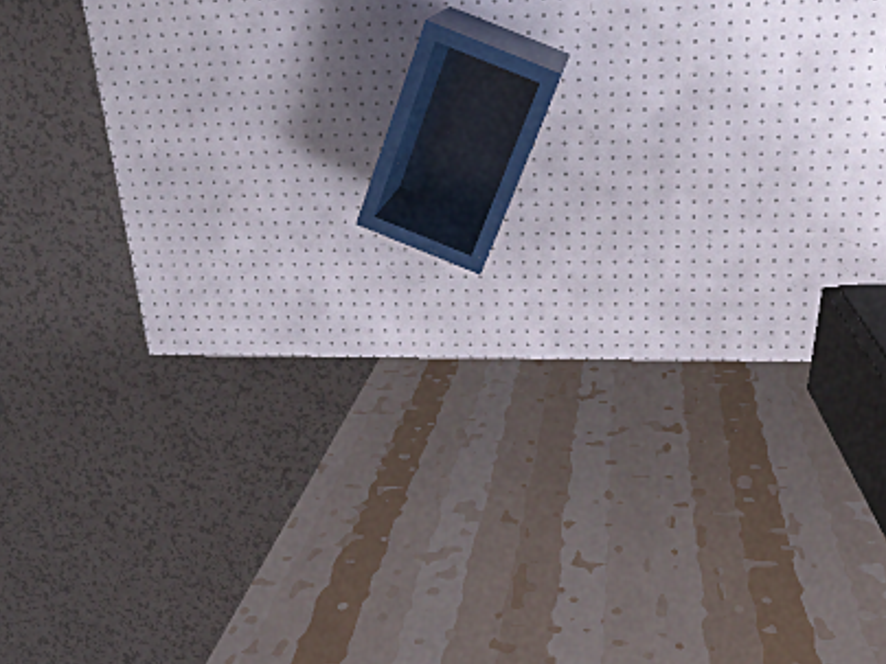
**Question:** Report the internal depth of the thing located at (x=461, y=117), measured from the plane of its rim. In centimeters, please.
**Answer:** 5.8 cm

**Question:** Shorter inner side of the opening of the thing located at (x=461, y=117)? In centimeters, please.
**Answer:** 5.4 cm

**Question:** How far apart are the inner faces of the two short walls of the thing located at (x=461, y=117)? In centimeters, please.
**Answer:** 9.5 cm

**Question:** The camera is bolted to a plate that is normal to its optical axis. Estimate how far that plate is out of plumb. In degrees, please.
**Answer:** 64°

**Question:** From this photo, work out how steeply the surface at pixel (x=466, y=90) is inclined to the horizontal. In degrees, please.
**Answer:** 0°

